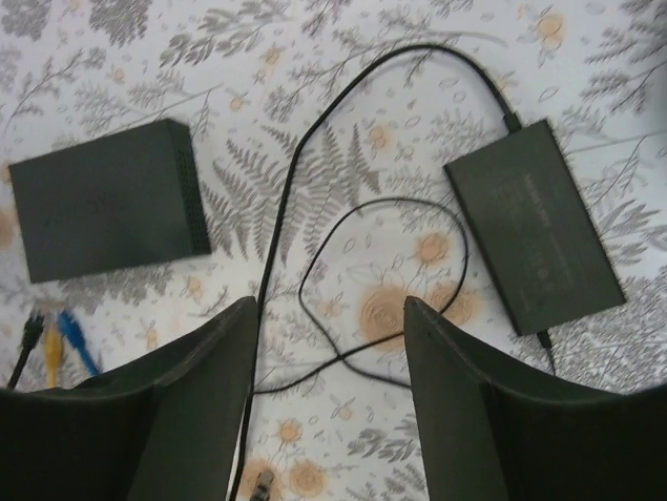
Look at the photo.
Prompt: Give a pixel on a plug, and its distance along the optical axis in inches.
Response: [261, 484], 12.5 inches

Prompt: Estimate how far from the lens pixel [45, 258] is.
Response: 12.9 inches

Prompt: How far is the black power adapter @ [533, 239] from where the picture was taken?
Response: 8.6 inches

